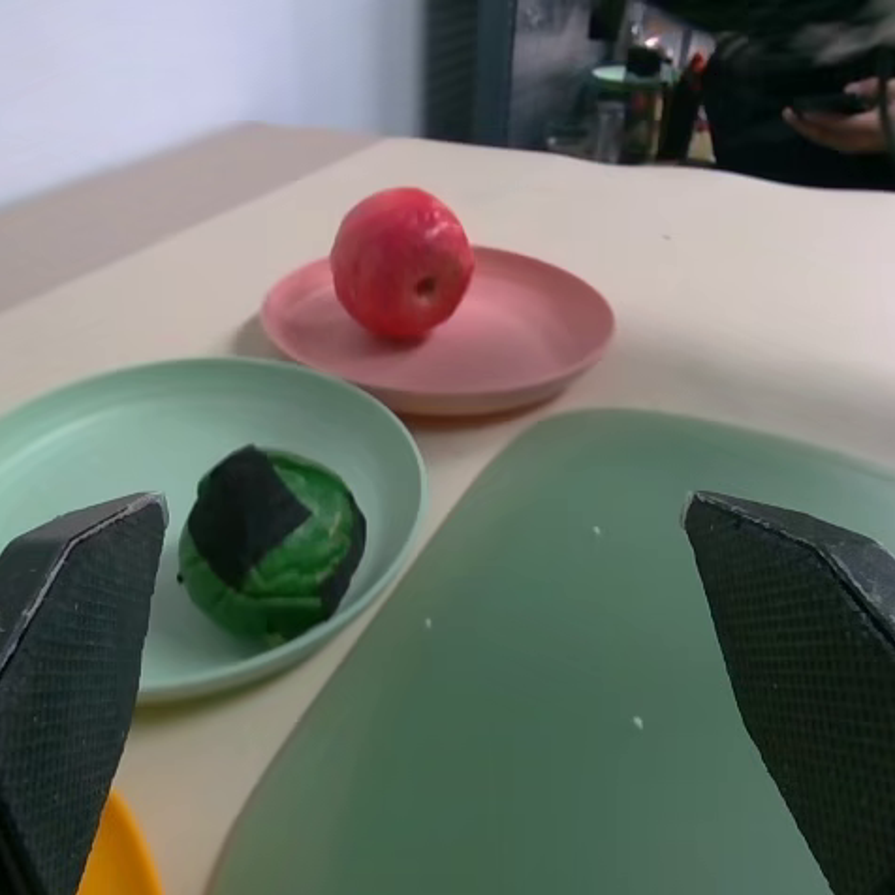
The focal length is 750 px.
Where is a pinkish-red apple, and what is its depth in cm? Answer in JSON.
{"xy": [403, 262], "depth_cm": 37.2}
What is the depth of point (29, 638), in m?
0.065
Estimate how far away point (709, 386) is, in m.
0.377
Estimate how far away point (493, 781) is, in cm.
20.2
